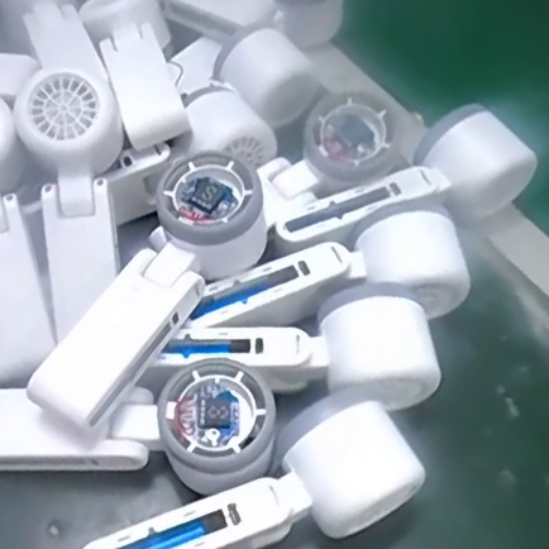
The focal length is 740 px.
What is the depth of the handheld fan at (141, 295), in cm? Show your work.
Endpoints: (246, 164), (73, 426)
Real size ~ 16.5 cm
Size in pixels = sqrt((246 - 73)**2 + (426 - 164)**2) = 314 px
Depth = focal length * real size / size in pixels = 740 * 16.5 / 314 = 38.9 cm
